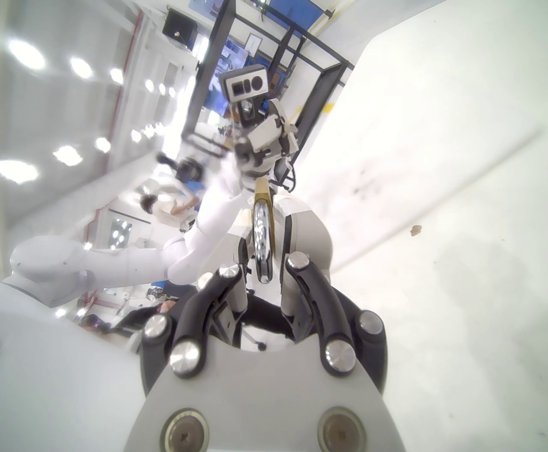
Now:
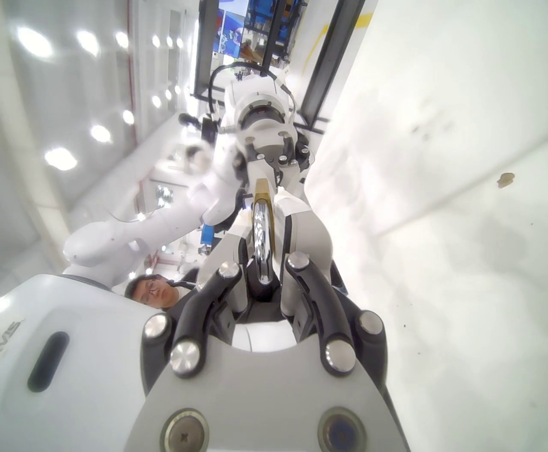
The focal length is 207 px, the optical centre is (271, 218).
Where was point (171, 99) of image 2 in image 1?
[152, 138]
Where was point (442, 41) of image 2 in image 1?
[377, 131]
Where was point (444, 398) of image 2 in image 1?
hidden
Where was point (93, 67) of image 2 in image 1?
[80, 91]
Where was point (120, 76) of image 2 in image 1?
[106, 107]
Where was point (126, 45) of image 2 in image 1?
[120, 80]
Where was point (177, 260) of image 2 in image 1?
[118, 303]
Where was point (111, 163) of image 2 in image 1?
[70, 185]
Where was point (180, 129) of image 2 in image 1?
[153, 167]
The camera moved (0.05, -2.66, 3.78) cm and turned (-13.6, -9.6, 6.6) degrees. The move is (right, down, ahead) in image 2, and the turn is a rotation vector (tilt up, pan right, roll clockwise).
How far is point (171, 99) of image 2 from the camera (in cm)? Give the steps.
Match in image 1: (152, 138)
Lens distortion: small
With the camera's turn undone = (152, 138) rotated by (13.6, 9.6, -6.6) degrees = (173, 98)
Parallax in x = 173 - 171 = 2 px, too small to triangulate
Depth ~ 481.1 cm
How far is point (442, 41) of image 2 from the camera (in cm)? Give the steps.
Match in image 1: (377, 131)
Lens distortion: too large to triangulate
Depth ~ 23.3 cm
